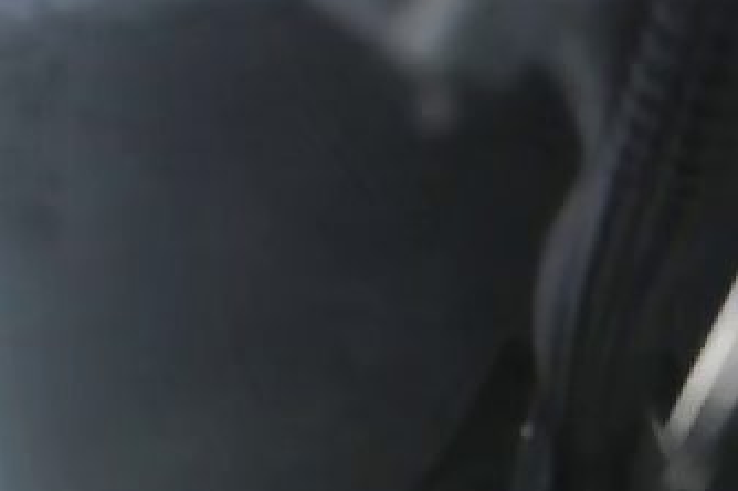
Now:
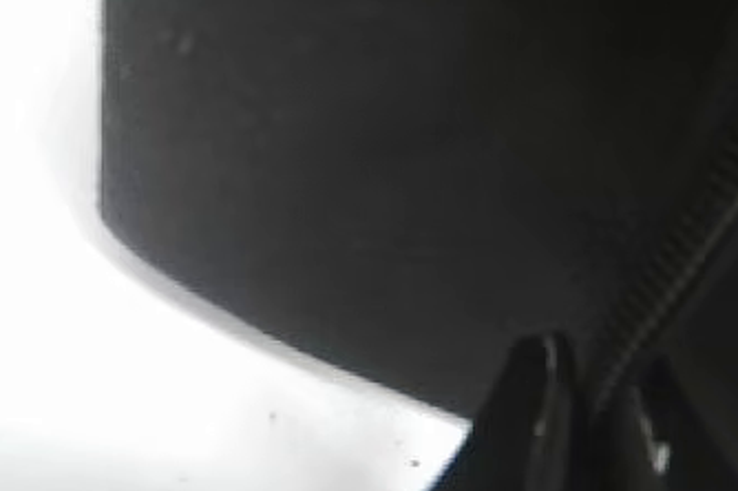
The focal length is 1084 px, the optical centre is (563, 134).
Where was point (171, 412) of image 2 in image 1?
out of view
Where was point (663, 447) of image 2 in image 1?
on the gripper
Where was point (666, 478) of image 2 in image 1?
on the gripper
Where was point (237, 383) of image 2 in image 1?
out of view
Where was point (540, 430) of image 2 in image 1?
on the gripper
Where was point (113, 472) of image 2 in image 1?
out of view
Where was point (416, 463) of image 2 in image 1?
out of view
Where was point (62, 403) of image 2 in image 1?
out of view
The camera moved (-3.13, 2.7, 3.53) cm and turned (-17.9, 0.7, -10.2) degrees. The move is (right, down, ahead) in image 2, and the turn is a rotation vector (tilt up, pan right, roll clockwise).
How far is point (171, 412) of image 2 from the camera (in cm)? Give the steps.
Match in image 1: out of view, so can't triangulate
Depth ≈ 17.2 cm
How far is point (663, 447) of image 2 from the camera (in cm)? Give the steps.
Match in image 1: it moves with the camera, so can't triangulate
Depth ≈ 9.3 cm
